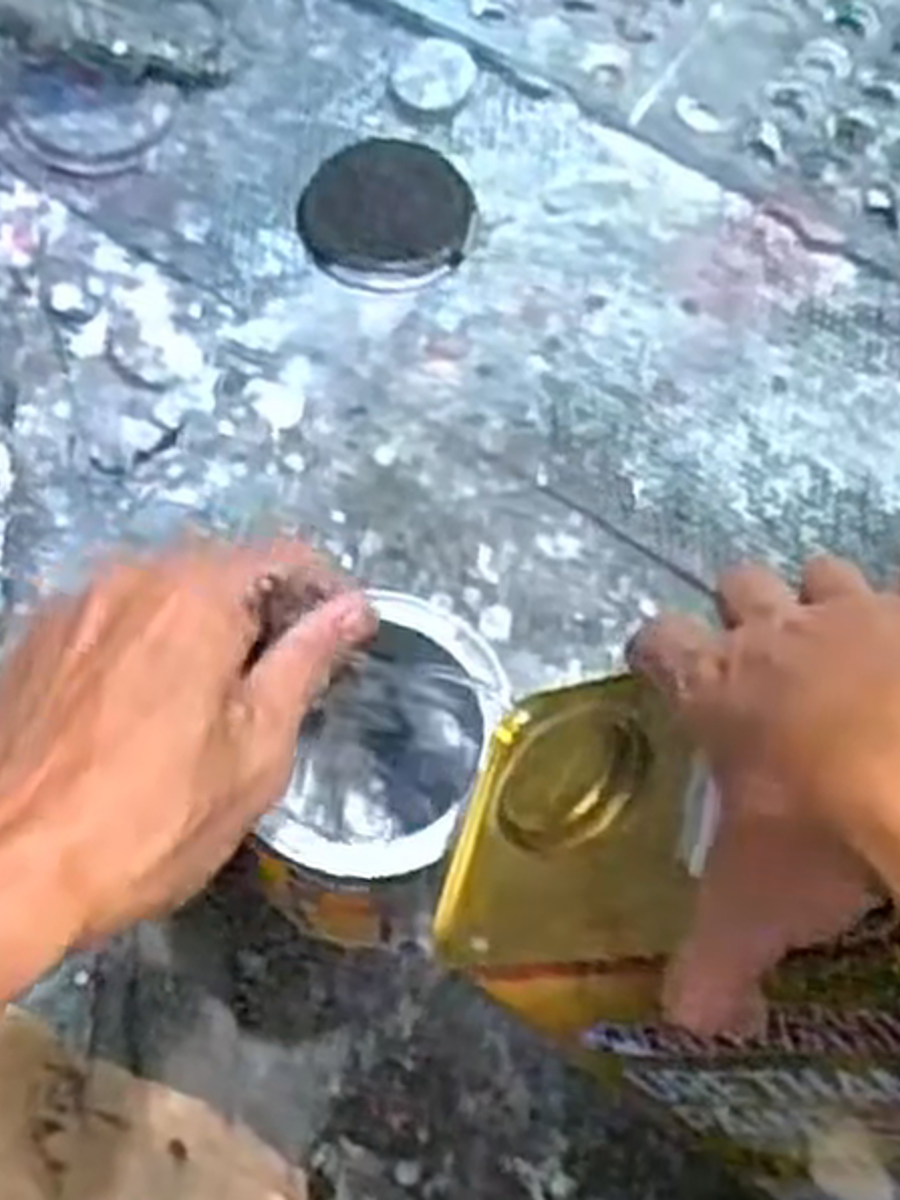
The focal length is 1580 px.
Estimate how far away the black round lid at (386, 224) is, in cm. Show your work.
Opposite edges: (295, 211), (477, 211)
Physical span ≈ 9.4 cm
Span in the image = 477 - 295 = 182 px
Depth = focal length · physical span / span in the image = 1580 · 9.4 / 182 = 81.6 cm
